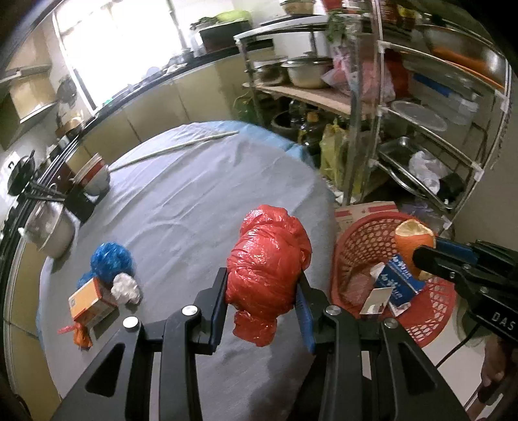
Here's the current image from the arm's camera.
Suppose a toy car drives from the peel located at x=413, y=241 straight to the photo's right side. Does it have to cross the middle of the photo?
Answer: no
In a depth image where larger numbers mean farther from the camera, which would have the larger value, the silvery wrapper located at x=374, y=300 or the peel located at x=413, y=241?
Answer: the silvery wrapper
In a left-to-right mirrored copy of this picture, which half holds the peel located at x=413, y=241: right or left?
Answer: left
